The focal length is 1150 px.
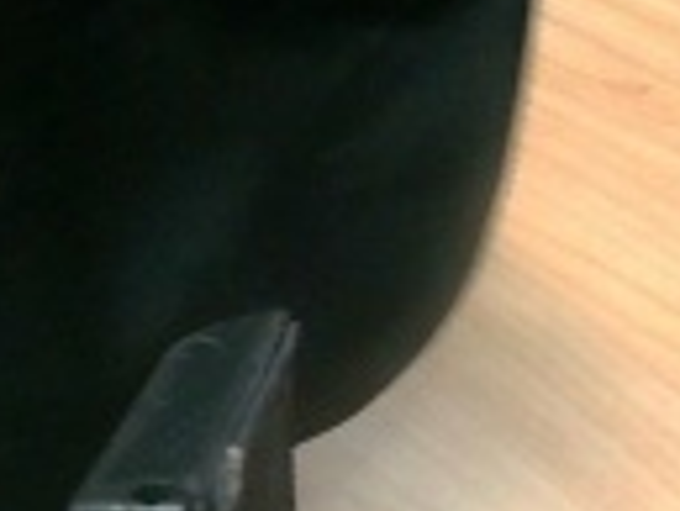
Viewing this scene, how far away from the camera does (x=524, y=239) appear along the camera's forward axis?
0.40 m

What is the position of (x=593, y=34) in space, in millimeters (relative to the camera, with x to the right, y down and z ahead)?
(111, -96, 503)

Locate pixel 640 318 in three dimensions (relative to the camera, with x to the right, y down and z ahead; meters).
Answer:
(0.099, 0.021, 0.371)

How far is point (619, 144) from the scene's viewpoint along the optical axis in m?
0.44

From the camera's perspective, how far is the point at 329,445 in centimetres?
33.4

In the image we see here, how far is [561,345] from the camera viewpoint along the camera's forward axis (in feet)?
1.19

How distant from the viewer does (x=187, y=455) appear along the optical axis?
3.00 inches

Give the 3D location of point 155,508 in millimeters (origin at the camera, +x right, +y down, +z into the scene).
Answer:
(-11, 16, 70)

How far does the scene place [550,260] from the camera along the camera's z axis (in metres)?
0.39

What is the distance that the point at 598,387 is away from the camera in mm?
349

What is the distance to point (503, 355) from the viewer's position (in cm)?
36.0

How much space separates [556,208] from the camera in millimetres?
415
